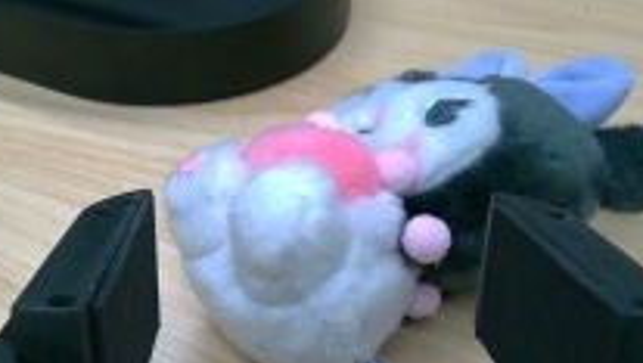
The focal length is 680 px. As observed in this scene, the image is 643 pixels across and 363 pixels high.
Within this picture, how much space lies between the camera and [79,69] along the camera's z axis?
231mm

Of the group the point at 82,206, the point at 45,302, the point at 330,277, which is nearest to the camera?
the point at 45,302

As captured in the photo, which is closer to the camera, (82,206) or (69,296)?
(69,296)

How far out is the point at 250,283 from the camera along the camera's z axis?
0.459 ft

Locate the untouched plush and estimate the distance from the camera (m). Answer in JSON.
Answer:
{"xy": [352, 212], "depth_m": 0.142}

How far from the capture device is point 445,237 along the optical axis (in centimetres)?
14.9

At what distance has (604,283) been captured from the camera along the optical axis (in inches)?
3.05

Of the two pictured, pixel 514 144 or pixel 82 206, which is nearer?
pixel 514 144

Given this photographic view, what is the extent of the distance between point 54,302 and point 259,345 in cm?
8.0

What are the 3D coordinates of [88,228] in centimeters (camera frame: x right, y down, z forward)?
(-3.1, 0.6, 8.8)

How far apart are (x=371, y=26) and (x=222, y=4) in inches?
2.56

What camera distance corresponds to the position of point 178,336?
0.165 m

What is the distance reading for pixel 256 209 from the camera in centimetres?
13.5

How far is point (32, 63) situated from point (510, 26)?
0.635 feet

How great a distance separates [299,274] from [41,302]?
71 millimetres

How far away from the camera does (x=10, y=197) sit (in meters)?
0.199

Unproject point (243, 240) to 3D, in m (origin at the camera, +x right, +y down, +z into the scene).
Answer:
(-0.016, 0.012, 0.136)

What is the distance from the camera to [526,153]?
15.2cm
